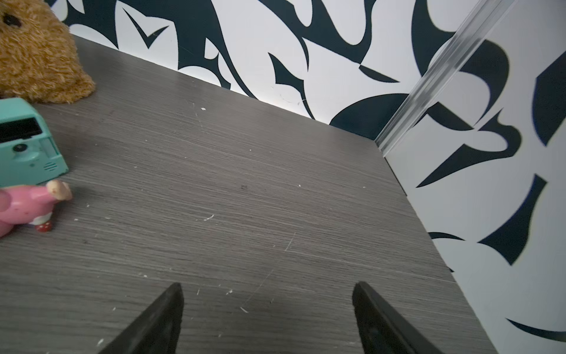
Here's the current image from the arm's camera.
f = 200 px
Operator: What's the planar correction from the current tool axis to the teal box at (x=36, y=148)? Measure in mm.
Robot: 194 millimeters to the left; 35 millimeters up
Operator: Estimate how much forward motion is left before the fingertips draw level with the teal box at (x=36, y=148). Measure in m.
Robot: roughly 0.100 meters
